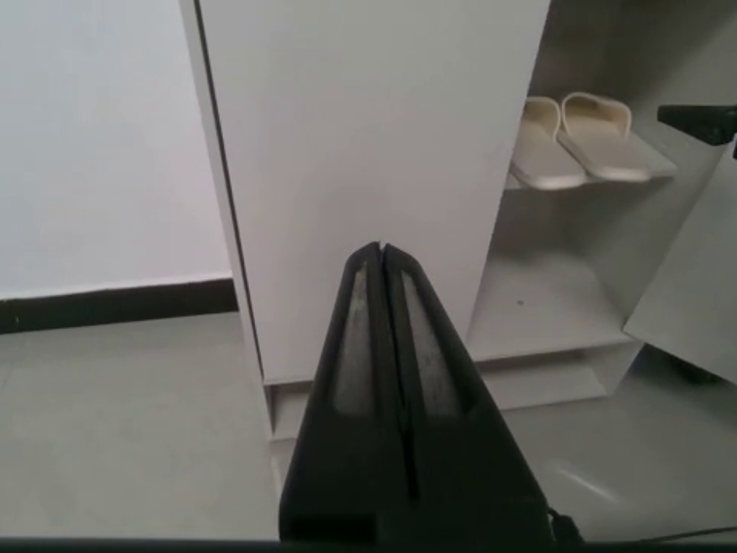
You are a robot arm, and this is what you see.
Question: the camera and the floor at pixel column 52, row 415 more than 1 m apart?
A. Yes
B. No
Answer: B. No

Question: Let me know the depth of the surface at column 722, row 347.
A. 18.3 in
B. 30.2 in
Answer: A. 18.3 in

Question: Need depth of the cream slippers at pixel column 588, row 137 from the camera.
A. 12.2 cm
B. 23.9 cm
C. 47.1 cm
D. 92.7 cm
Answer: C. 47.1 cm

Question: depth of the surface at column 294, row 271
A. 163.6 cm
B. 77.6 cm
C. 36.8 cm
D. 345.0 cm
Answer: C. 36.8 cm

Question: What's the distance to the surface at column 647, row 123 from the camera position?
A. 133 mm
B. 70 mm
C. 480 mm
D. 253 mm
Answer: C. 480 mm

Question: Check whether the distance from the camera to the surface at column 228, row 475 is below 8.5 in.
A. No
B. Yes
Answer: A. No

